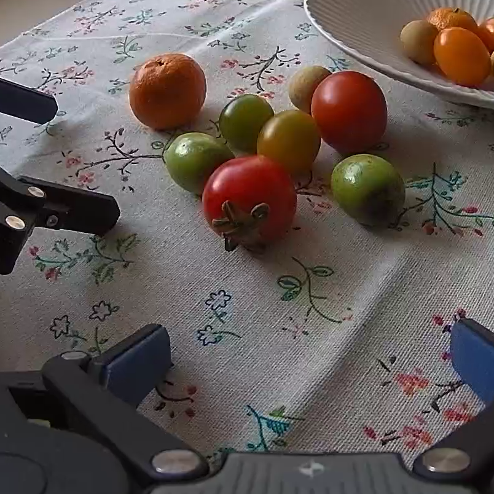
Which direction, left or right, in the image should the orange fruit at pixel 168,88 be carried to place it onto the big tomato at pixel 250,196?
right

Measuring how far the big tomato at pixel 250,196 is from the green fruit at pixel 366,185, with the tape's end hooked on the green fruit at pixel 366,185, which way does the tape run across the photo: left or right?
left

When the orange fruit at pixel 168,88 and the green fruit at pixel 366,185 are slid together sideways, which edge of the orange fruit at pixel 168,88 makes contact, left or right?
right

